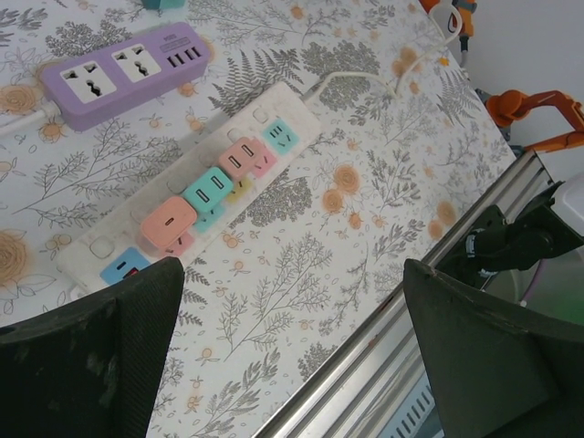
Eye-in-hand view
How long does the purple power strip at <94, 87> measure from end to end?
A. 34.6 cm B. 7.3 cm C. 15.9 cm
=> C. 15.9 cm
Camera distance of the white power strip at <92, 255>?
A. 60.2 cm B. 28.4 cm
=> B. 28.4 cm
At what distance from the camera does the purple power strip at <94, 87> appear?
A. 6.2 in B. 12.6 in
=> B. 12.6 in
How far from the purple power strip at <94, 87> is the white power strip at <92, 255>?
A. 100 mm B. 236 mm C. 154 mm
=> C. 154 mm
